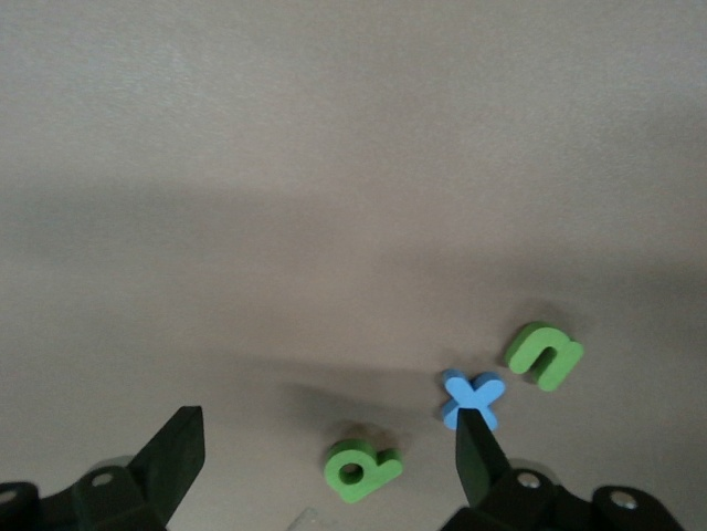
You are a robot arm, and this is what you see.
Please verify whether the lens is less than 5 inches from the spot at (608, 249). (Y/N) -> N
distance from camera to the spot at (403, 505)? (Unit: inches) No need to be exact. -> The depth of the spot at (403, 505) is 8 inches.
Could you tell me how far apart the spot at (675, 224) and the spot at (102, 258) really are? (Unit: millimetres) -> The 3D distance between the spot at (675, 224) and the spot at (102, 258) comes to 234 millimetres.
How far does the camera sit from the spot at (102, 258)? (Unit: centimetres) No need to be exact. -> Looking through the camera, the spot at (102, 258) is about 18 centimetres away.
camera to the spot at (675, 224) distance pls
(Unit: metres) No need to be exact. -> Along the camera's viewing axis, the spot at (675, 224) is 0.17 metres out.
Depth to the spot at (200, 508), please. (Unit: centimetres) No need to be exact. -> The distance from the camera to the spot at (200, 508) is 21 centimetres.
